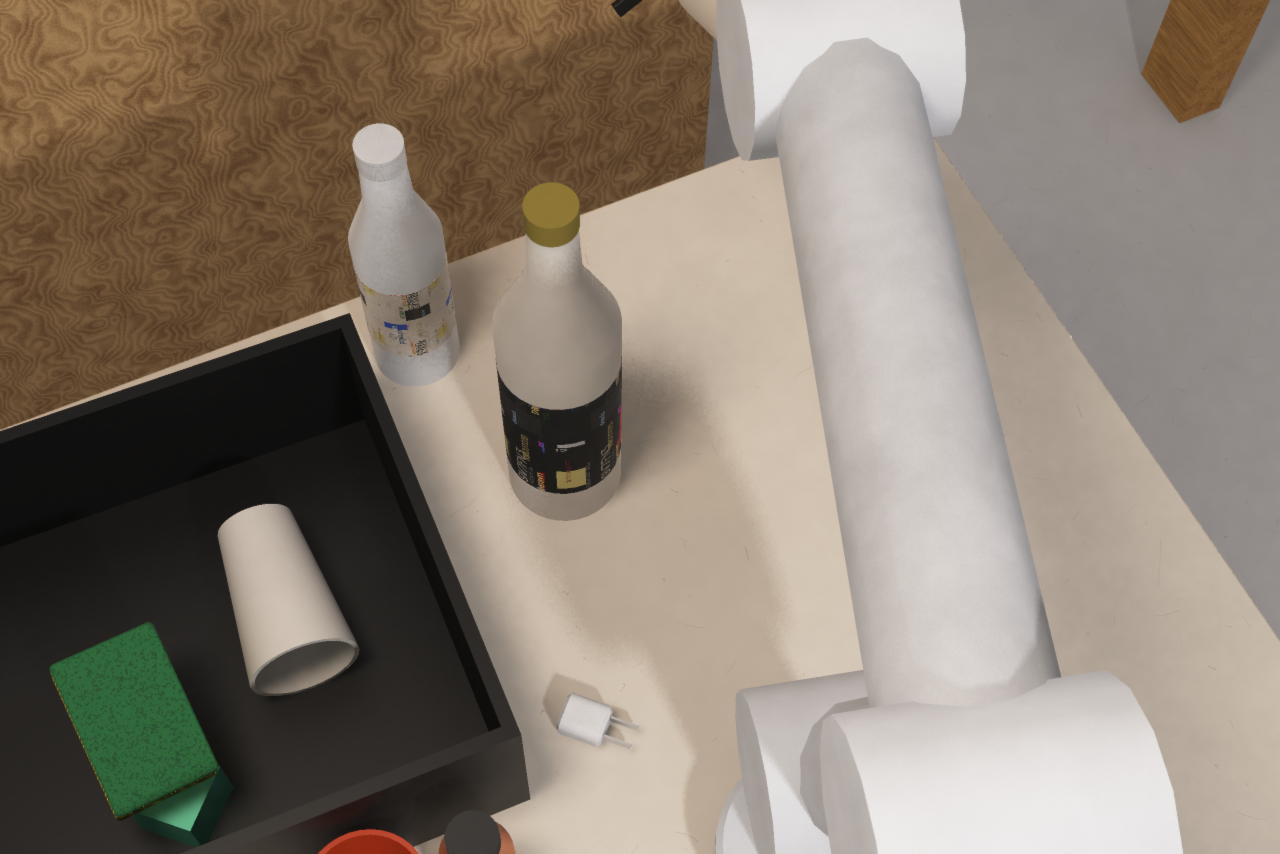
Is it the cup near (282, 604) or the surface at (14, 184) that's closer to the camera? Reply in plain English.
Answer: The cup near (282, 604) is nearer.
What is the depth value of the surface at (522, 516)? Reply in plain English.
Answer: Depth: 1163 millimetres.
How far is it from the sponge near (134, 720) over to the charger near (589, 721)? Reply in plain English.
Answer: I get 270 millimetres.
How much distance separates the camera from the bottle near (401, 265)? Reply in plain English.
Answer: 1086 millimetres from the camera.
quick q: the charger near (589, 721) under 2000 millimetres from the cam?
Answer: Yes
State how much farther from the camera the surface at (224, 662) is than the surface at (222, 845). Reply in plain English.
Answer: It's 174 millimetres farther away.
